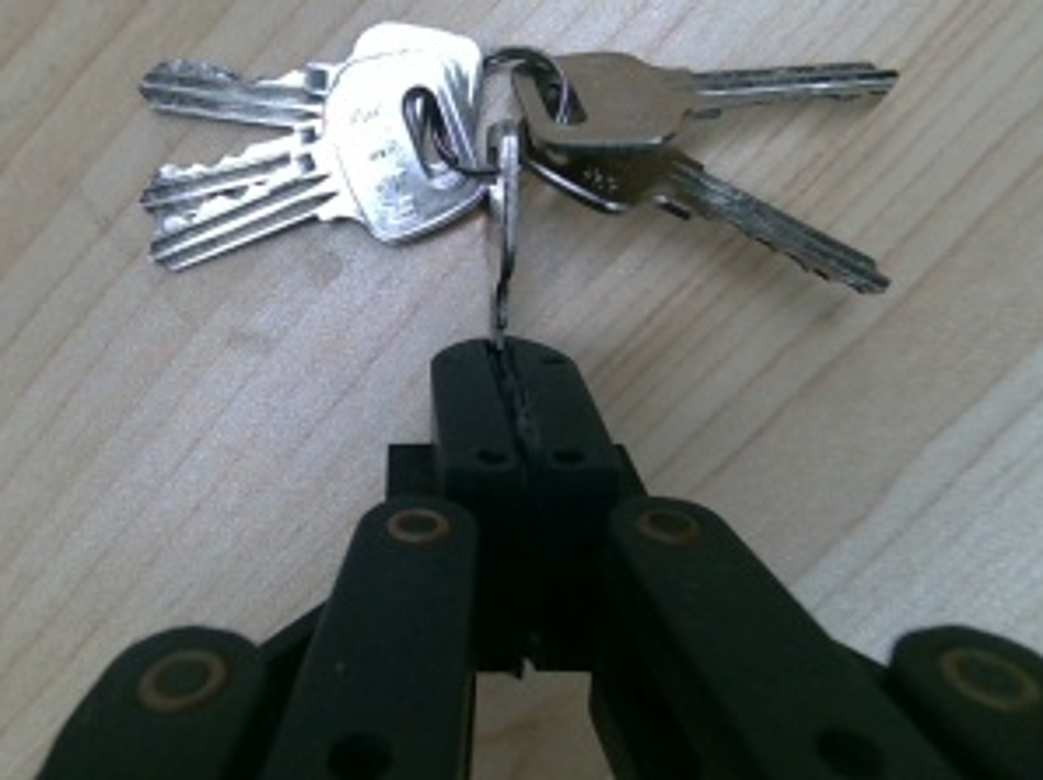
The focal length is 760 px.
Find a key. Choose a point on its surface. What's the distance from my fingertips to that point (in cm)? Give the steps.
Where the fingertips would meet: at (485, 404), depth ≈ 11.2 cm
Key: at (614, 180), depth ≈ 10.5 cm
Forward = object depth − fingertip depth = 10.5 − 11.2 = -0.7 cm
Right of the fingertips ≈ 1.7 cm
Down from the fingertips ≈ -3.2 cm
Straight-line distance = √(forward² + right² + down²) = √((-0.7)² + 1.7² + (-3.2)²) = 3.7 cm
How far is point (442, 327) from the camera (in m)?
0.113
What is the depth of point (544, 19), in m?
0.109
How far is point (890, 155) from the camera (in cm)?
10.4
